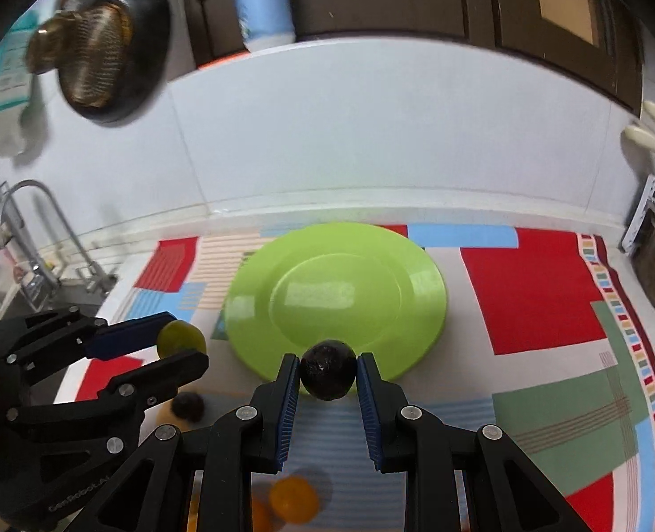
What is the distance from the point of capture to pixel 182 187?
1.131ft

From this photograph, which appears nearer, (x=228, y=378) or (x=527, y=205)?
(x=228, y=378)

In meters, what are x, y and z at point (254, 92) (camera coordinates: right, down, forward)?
(-0.081, -0.197, 0.256)

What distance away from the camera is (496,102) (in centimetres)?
22.8

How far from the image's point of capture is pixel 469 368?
20.1 centimetres

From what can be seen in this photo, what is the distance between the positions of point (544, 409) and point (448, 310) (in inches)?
5.50

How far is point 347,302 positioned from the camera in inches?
10.60

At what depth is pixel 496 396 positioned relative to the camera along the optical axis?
0.580 feet

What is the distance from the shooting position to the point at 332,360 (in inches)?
4.23

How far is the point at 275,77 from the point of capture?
24.4 cm

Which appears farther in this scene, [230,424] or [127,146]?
[127,146]

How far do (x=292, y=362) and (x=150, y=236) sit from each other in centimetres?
41.5

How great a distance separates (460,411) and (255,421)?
18.0cm

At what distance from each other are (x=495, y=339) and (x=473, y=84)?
0.888ft

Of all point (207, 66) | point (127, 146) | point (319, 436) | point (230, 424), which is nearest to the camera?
point (230, 424)

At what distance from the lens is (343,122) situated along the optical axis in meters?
0.277

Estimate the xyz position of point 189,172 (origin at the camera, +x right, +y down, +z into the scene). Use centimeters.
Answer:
(-18.8, -13.2, 32.7)

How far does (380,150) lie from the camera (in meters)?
0.296

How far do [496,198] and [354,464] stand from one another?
34.6 centimetres

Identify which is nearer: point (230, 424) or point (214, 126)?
point (230, 424)

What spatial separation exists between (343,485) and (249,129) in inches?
14.22

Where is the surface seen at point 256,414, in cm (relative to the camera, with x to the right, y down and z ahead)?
(-2.1, 4.3, 6.9)

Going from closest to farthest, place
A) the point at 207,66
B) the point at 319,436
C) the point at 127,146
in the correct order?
the point at 319,436 < the point at 207,66 < the point at 127,146
